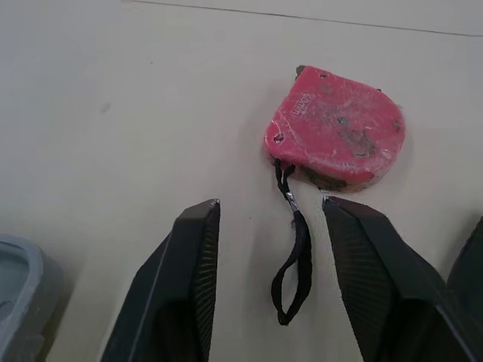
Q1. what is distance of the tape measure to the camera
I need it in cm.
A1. Around 13.3 centimetres.

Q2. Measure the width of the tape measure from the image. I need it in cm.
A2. Looks like 5.7 centimetres.

